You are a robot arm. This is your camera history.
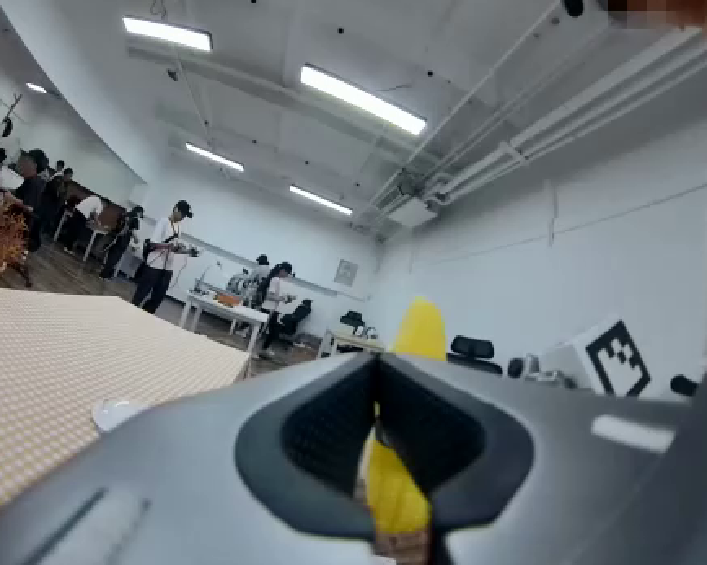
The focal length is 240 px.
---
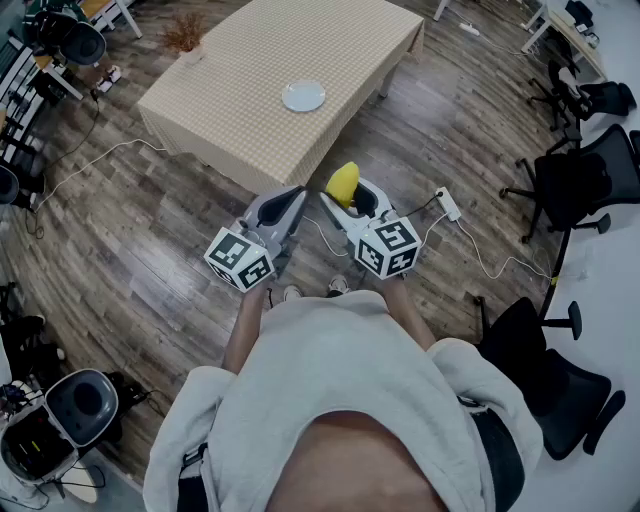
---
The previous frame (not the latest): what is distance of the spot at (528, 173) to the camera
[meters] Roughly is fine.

2.1

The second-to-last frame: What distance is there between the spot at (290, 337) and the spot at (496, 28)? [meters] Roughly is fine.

5.5

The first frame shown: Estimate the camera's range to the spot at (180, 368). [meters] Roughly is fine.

0.7

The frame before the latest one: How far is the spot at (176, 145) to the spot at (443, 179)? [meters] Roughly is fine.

5.4

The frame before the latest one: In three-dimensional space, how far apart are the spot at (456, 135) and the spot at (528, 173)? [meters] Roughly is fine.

1.0

